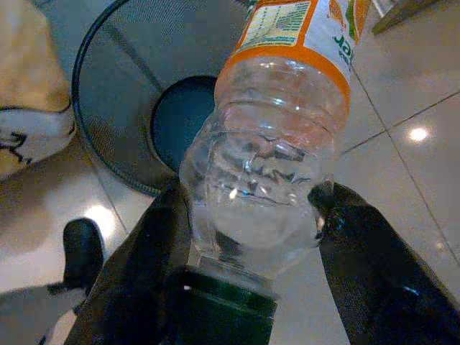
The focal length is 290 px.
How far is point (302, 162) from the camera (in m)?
0.10
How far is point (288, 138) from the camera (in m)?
0.10
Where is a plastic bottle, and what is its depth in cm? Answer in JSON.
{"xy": [257, 156], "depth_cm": 9.5}
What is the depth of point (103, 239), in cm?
60.7
